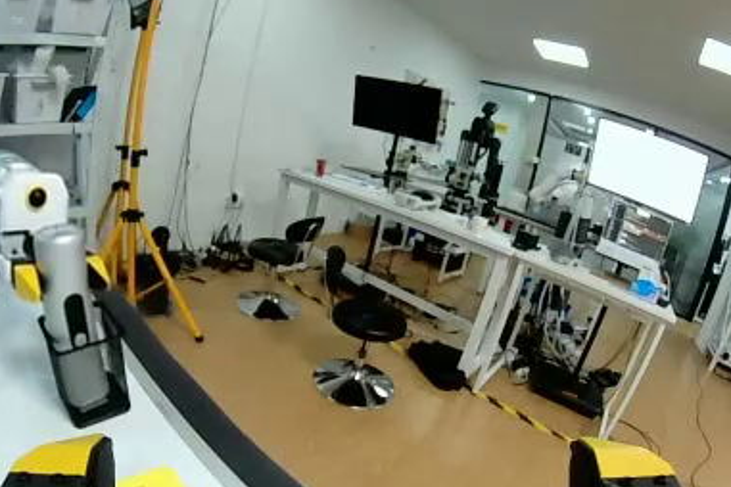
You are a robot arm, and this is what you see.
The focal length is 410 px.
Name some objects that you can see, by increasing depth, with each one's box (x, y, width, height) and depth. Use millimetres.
1. white plastic bin: [13, 75, 52, 48], 1332 mm
2. white projection screen: [587, 119, 121, 103], 1493 mm
3. white desk: [272, 169, 242, 207], 1705 mm
4. black stool: [238, 217, 86, 103], 2072 mm
5. black monitor: [353, 75, 90, 69], 2354 mm

